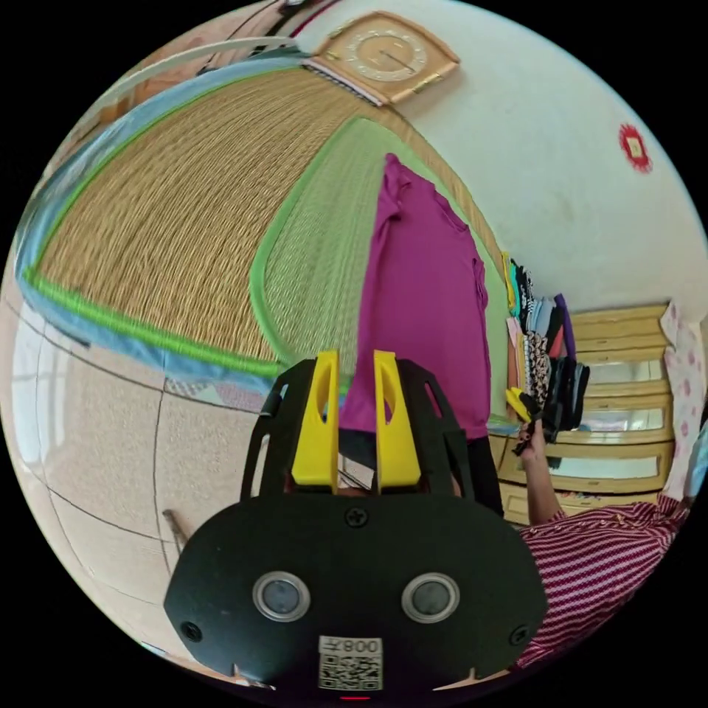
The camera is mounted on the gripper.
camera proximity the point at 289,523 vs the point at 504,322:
the point at 289,523
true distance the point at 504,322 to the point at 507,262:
55.0 cm
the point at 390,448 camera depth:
7.2 cm
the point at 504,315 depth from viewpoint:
102.4 cm
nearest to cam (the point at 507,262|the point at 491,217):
the point at 491,217
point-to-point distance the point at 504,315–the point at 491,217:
63.8 cm
